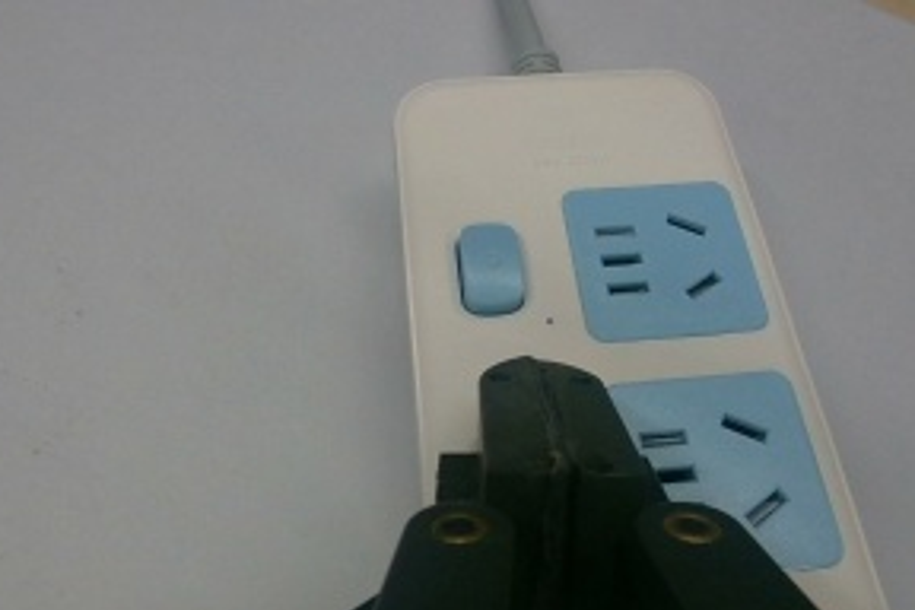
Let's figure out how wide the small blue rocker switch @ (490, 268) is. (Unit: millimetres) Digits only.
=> 12
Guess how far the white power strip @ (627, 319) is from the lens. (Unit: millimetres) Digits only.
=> 125
